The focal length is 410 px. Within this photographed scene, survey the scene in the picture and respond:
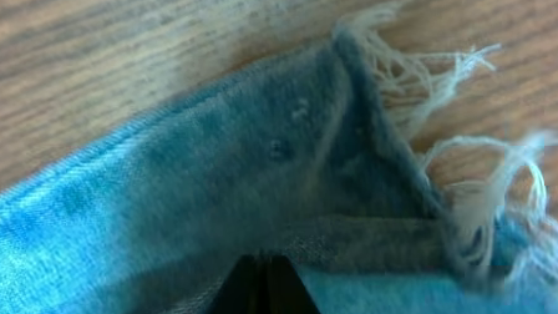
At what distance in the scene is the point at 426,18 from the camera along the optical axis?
0.096m

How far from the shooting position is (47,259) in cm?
10.4

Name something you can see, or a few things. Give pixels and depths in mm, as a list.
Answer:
- frayed white hem [465,187]: 104 mm

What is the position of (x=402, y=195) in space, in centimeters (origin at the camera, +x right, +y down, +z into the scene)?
(3.1, 0.9, 10.3)

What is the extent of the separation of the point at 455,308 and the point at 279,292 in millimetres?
60

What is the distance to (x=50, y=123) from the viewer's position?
10.0 cm

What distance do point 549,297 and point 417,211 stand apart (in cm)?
4.3

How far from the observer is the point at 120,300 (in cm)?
10.7

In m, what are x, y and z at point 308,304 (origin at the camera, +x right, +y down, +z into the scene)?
(0.005, 0.025, 0.070)

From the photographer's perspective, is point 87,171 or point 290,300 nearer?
point 290,300

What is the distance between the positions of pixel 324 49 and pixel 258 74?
0.056 feet

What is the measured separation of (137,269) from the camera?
105 mm

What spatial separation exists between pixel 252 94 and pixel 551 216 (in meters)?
0.082

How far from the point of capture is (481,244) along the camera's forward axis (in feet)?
0.349

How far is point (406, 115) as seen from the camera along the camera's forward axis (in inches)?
3.96

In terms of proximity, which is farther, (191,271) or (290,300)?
(191,271)

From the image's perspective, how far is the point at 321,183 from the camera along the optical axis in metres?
0.102
